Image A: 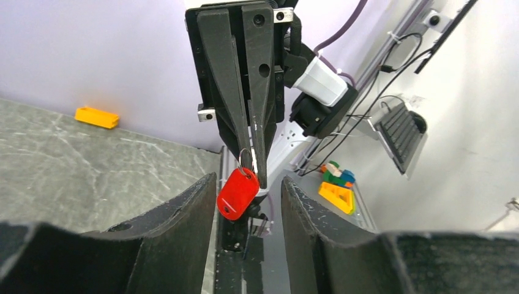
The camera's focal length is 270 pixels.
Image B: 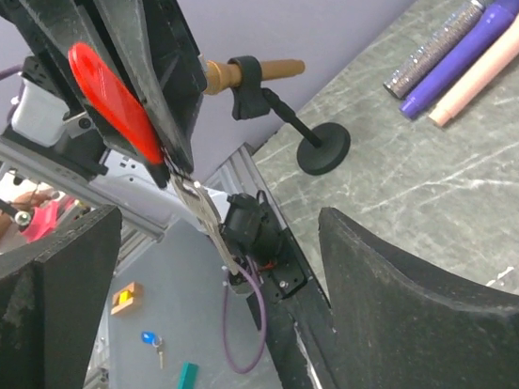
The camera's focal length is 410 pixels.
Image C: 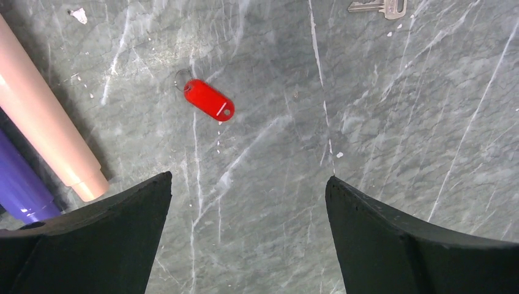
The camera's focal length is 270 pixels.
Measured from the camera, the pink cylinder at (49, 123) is twenty centimetres away.
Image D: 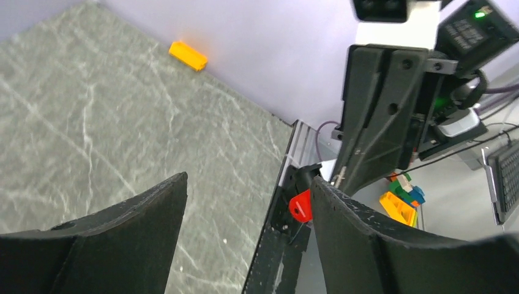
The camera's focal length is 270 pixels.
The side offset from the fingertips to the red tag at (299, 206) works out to four centimetres right.
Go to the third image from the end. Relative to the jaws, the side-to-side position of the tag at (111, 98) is three centimetres left.
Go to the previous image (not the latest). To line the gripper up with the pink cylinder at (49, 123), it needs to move sixteen centimetres left.
